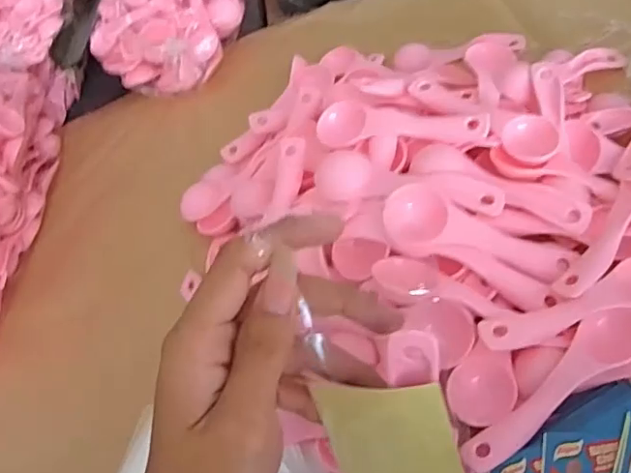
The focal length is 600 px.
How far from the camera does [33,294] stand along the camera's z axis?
0.518 m

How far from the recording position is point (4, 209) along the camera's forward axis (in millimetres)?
460

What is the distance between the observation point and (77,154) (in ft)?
1.977

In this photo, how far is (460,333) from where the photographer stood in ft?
0.988

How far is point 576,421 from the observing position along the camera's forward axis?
0.260 meters

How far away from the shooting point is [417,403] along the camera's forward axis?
222 mm

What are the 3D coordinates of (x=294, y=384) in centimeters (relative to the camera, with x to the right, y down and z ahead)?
(-0.9, 6.4, 25.3)

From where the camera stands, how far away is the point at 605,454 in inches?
9.50

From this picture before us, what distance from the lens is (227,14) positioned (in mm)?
573

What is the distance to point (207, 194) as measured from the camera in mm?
455
